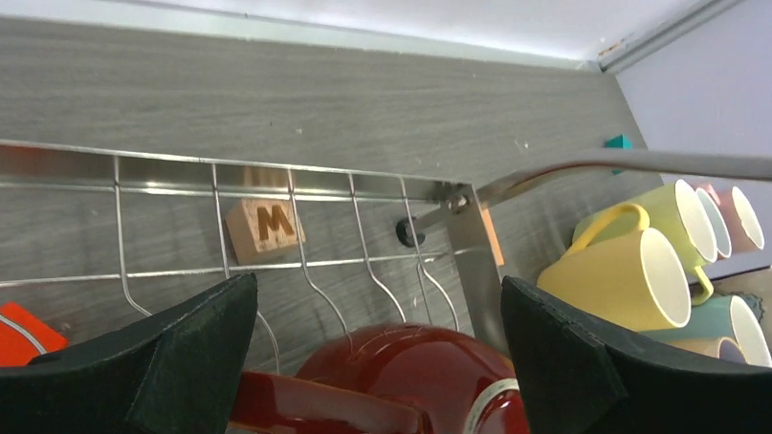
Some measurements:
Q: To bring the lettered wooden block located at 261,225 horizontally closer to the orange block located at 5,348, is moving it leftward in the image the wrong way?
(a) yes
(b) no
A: (b)
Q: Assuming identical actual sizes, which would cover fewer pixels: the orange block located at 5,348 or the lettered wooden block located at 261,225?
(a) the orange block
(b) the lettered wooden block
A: (b)
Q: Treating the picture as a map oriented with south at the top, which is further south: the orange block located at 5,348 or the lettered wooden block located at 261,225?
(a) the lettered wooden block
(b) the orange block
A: (a)
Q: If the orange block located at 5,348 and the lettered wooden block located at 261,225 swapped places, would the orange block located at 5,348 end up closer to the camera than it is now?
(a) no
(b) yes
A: (a)
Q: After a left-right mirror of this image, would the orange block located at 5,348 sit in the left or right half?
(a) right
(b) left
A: (a)
